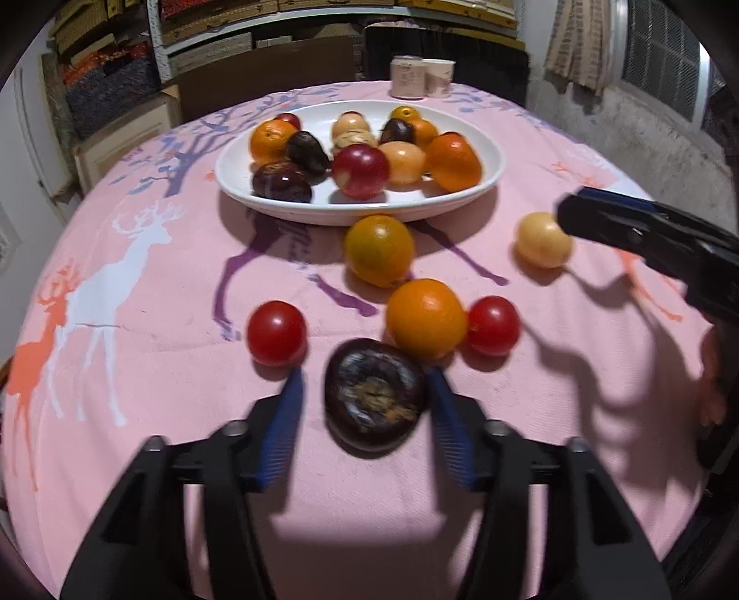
**Question:** If the photo were rotated 90 degrees counterclockwise, would the red tomato at (x=275, y=327) appear below or above the paper cup?
**Answer:** Below

**Question:** Imagine showing someone this image flipped left-to-right; which object would they see farther right, the red tomato at (x=275, y=327) or the paper cup?
**Answer:** The red tomato

